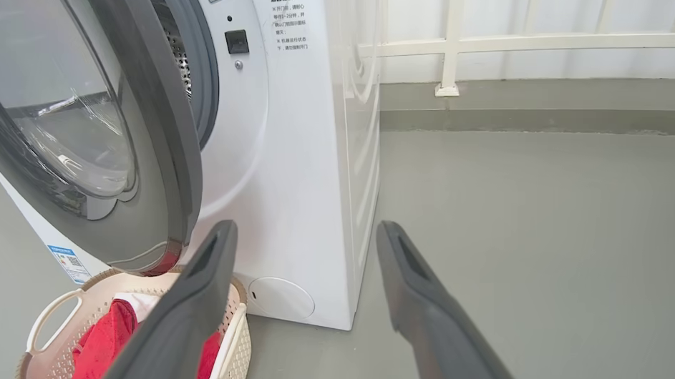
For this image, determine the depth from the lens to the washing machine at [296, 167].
Around 36.4 cm.
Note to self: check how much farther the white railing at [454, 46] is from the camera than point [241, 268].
The white railing at [454, 46] is farther by 47.8 cm.
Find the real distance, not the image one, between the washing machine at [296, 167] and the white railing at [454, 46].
It comes to 78.8 cm.
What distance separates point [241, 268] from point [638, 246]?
Around 66.2 cm, point to point.
